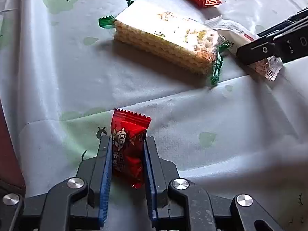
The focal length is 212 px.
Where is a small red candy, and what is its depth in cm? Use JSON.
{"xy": [129, 143], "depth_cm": 11.2}
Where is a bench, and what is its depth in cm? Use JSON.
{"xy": [265, 140], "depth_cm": 13.0}
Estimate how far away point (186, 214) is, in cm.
6.1
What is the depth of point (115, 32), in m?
0.191
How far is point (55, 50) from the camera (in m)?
0.175
